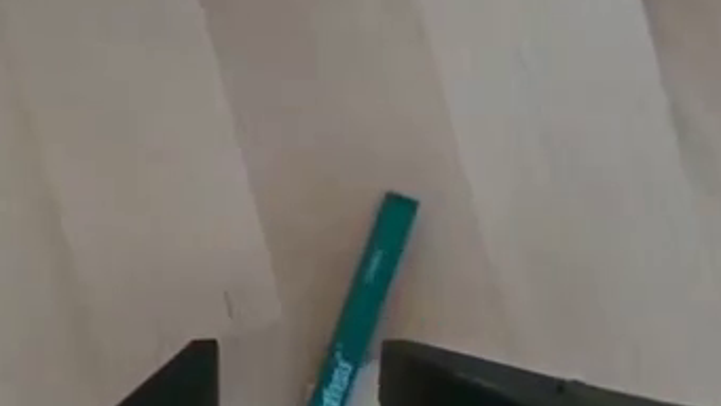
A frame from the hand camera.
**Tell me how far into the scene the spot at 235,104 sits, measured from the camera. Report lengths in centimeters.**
The spot at 235,104 sits about 16.0 centimeters away.

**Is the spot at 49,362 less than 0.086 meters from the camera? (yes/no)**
no

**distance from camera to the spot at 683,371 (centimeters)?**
Maybe 16.3 centimeters.

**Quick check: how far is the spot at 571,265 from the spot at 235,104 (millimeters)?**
The distance is about 84 millimeters.

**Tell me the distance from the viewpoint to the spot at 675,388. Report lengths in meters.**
I'd say 0.163 meters.

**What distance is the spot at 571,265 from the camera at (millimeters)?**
I'd estimate 163 millimeters.

